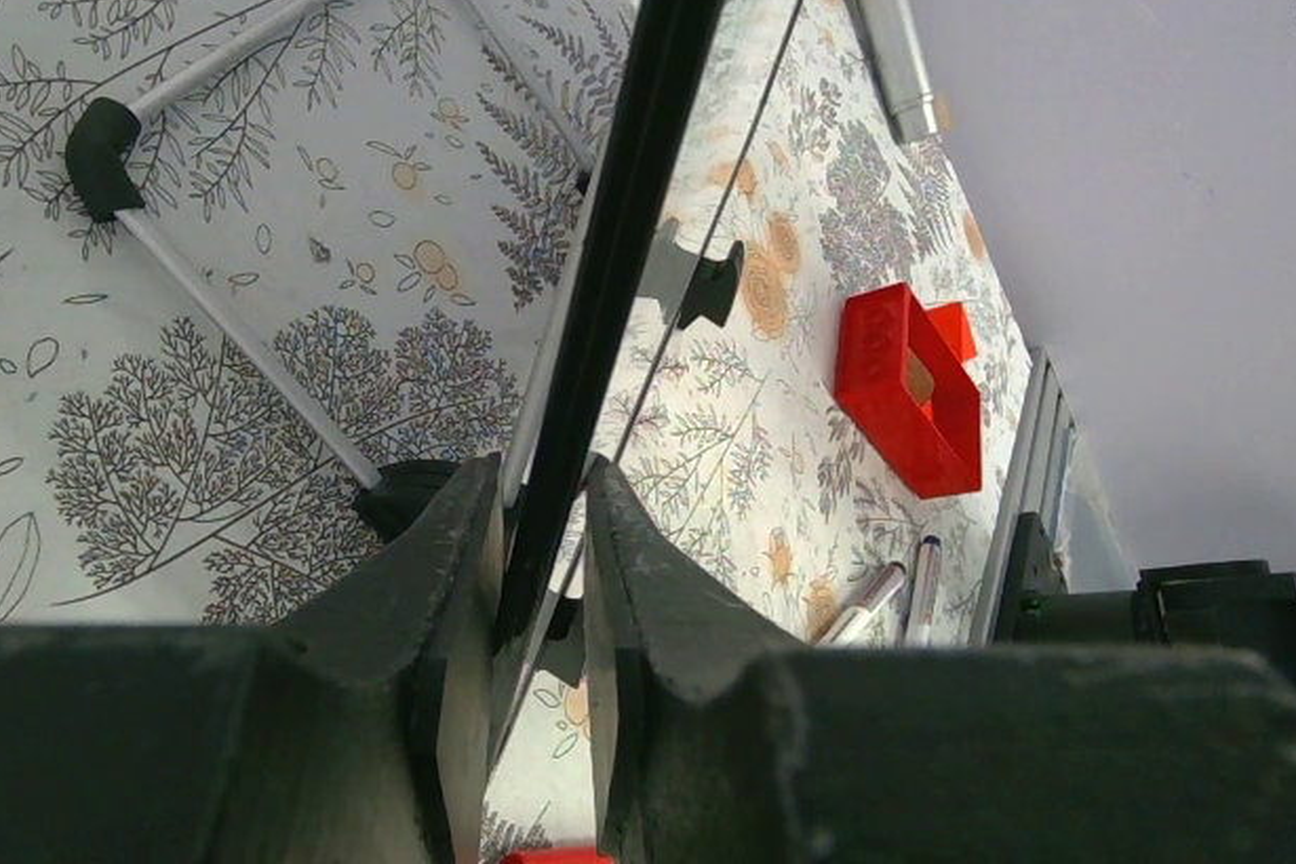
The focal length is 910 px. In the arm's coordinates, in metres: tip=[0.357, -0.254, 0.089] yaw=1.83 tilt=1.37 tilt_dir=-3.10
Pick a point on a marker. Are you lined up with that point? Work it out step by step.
Marker: at (884, 584)
Going straight down, the gripper lands at: (280, 548)
Gap right in the image ≈ 0.301 m
Gap up in the image ≈ 0.027 m (measured parallel to the ground, though from here the point appears below the landing spot)
Image right, in the arm's axes = (cos(yaw), sin(yaw)) = (cos(1.83), sin(1.83)) = (-0.256, 0.967)
Image up, in the arm's axes = (-sin(yaw), cos(yaw)) = (-0.967, -0.256)
Move = gap right * image right + gap up * image up = 0.301 * (-0.256, 0.967) + 0.027 * (-0.967, -0.256) = (-0.103, 0.284) m
New position = tip + move = (0.357, -0.254) + (-0.103, 0.284) = (0.254, 0.030) m
Distance to move = sqrt((-0.103)^2 + 0.284^2) = 0.302 m
Lined up (within 0.02 m)? 0.302 >= 0.02, so no
